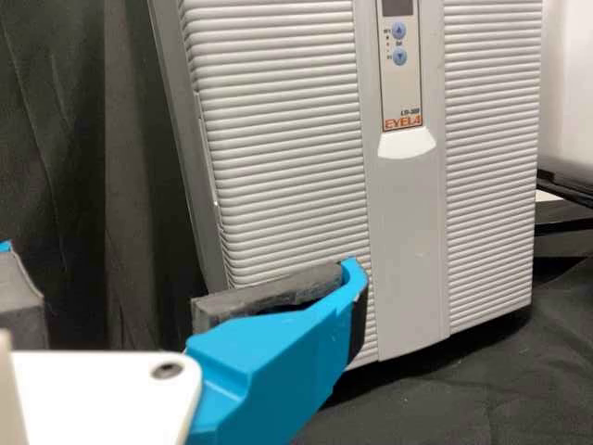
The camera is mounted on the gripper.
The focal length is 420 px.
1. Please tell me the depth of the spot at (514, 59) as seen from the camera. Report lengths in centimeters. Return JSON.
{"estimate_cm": 36.3}
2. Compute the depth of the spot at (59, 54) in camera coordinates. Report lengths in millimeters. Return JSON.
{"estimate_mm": 408}
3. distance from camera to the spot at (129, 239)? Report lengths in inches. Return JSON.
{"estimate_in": 17.8}
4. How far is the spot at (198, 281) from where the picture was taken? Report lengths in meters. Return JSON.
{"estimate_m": 0.484}
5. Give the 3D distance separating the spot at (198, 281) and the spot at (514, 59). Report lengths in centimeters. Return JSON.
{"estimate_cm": 38.7}
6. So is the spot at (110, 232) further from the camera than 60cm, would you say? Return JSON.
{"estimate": false}
